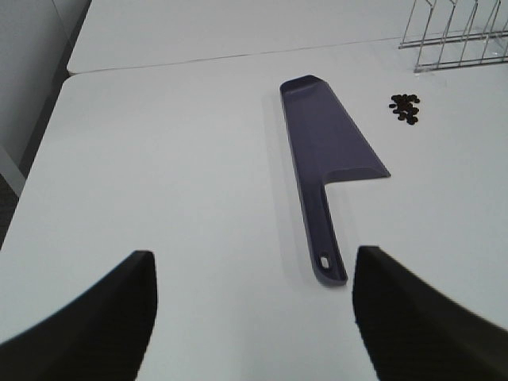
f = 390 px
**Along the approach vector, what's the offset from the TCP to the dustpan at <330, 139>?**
Still 0.400 m.

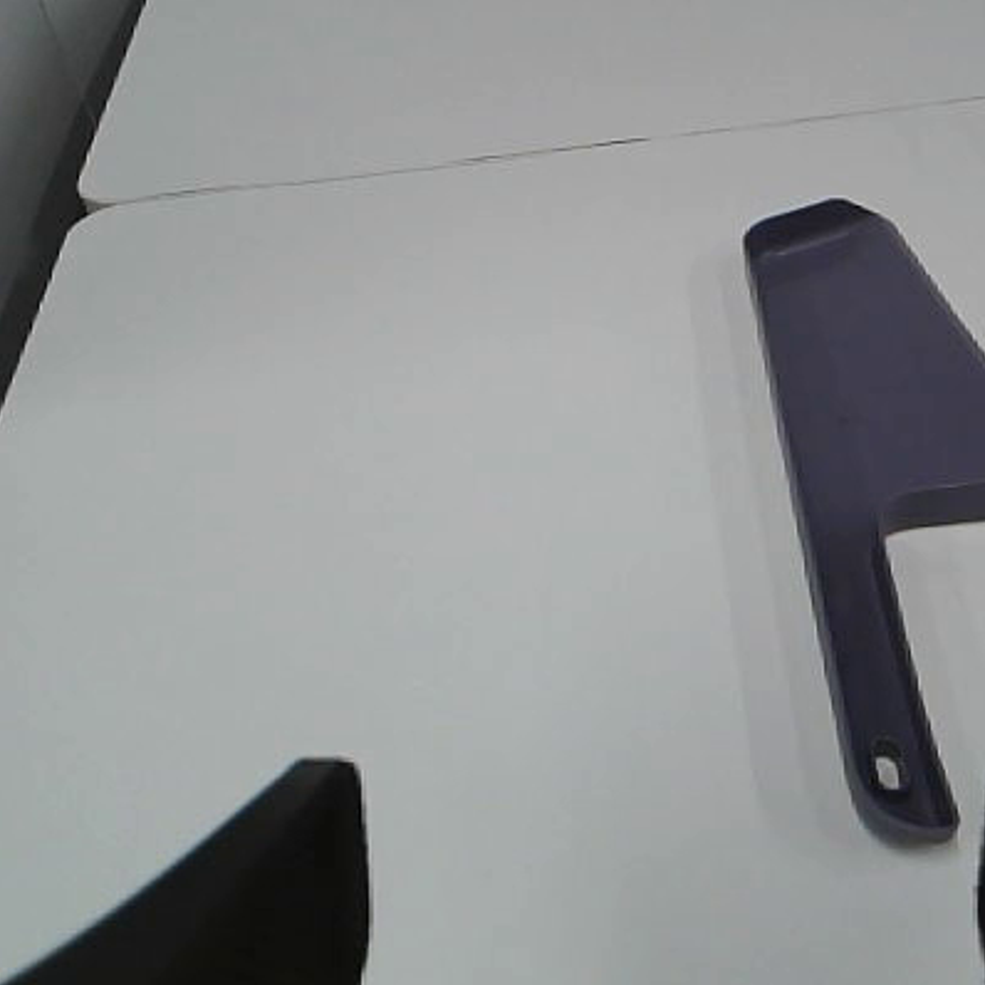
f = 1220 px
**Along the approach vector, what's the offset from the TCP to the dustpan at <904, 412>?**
Still 0.393 m.

